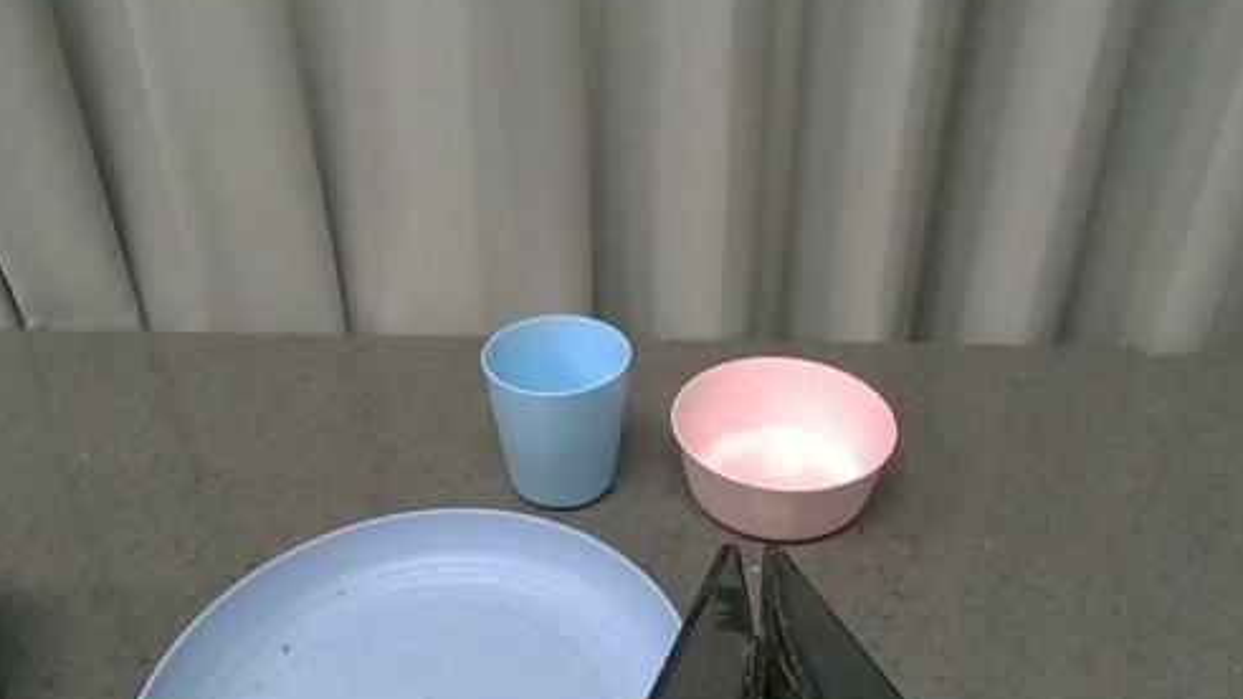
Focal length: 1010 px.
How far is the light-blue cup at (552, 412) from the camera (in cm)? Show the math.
True span ~ 6.5 cm
Edge pixels: (494, 412), (624, 412)
Apparent span = 624 - 494 = 130 px
Distance = focal length * true span / apparent span = 1010 * 6.5 / 130 = 50.5 cm
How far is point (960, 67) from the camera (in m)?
0.644
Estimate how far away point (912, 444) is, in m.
0.596
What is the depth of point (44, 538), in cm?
52.1
